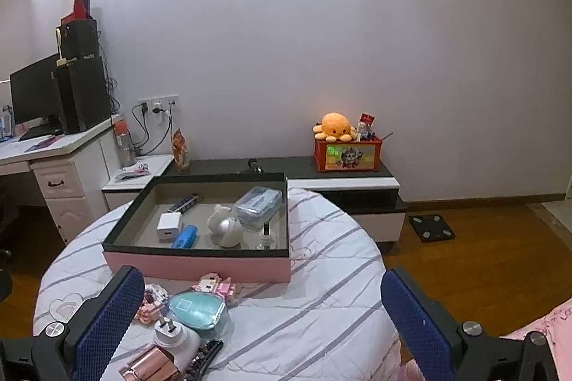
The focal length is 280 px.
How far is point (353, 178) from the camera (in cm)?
132.4
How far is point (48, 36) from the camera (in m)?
1.252
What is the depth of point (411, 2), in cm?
114.7
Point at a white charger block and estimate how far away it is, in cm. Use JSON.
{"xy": [170, 223], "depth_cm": 47.5}
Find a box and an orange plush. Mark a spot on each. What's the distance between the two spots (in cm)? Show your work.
Box: at (234, 263), depth ≈ 36.7 cm
Orange plush: at (336, 127), depth ≈ 129.9 cm
Offset across the image ≈ 55.4 cm
Depth offset = 129.9 - 36.7 = 93.2 cm
Distance = sqrt(offset across the image^2 + depth offset^2) = sqrt(55.4^2 + 93.2^2) = 108.4 cm
